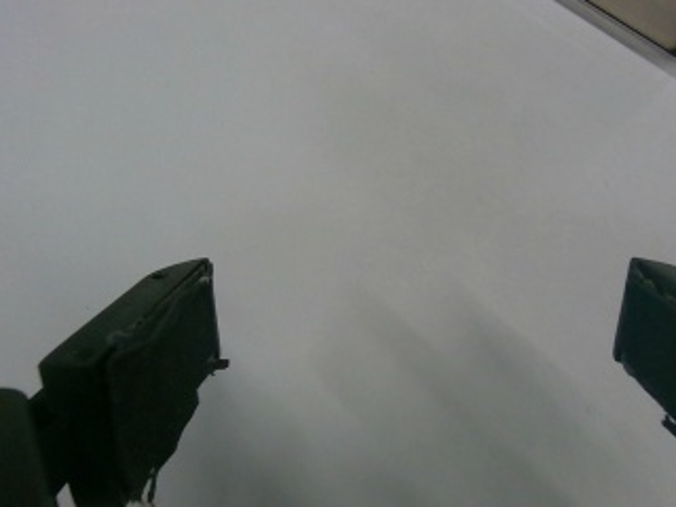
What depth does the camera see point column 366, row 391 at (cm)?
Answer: The camera is 13.2 centimeters from point column 366, row 391.
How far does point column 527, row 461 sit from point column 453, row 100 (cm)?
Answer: Around 12.0 centimeters.
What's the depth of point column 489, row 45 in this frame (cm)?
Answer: 16.8 centimeters or so.
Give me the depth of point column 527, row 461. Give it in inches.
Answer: 4.9 inches from the camera.
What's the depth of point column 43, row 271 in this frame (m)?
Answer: I'd say 0.147 meters.
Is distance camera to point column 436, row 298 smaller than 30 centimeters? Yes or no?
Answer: yes
